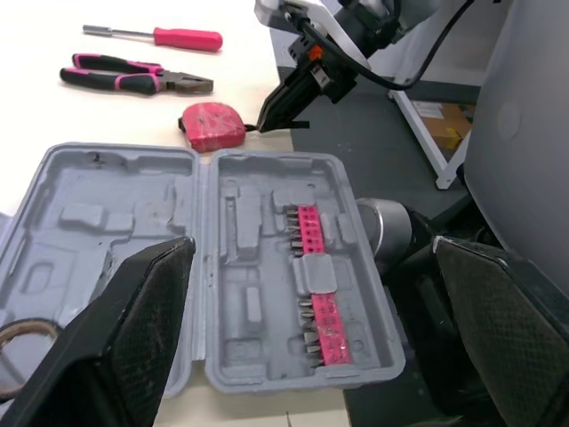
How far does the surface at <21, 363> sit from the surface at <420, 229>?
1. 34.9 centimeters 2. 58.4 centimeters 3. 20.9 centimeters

1.

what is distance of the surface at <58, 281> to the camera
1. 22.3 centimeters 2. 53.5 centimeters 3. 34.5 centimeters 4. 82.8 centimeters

1.

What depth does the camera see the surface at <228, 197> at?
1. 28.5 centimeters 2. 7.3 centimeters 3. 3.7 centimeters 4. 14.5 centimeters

1.

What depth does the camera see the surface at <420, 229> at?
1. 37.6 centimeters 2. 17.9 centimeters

1.

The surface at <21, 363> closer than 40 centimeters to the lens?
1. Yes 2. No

1.

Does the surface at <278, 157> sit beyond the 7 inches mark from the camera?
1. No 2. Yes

2.

